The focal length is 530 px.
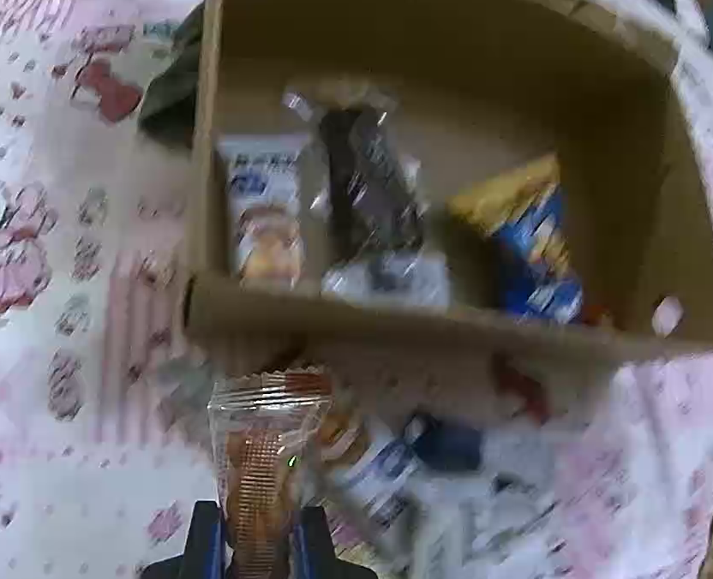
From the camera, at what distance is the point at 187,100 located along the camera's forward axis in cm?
28.1

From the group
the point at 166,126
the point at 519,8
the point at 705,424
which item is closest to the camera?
the point at 519,8

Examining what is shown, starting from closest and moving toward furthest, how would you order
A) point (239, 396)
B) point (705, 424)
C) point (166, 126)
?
1. point (239, 396)
2. point (166, 126)
3. point (705, 424)

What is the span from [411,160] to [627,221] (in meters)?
0.157

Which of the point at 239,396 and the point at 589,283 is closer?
the point at 239,396

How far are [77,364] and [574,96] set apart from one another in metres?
0.345

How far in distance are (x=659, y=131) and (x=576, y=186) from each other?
3.11 inches

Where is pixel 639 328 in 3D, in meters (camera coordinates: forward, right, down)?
(0.312, 0.188, 0.017)

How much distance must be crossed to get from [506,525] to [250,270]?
0.178 m

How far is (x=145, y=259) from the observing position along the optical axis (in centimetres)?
24.8

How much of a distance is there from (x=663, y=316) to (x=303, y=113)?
0.249 meters

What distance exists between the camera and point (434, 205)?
0.998 feet

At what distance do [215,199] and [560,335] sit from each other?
17.2 cm

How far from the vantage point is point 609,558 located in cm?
24.9

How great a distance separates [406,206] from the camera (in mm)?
289

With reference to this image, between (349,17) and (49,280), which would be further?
(349,17)

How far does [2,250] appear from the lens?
0.733 ft

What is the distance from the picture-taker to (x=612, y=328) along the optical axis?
1.064ft

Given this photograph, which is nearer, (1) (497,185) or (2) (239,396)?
(2) (239,396)

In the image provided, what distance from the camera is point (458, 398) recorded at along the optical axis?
27.2 cm

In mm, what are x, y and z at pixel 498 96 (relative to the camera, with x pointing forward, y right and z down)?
(339, 100, -134)

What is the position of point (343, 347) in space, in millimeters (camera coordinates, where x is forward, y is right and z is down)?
(261, -7, 28)

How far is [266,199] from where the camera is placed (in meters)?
0.257
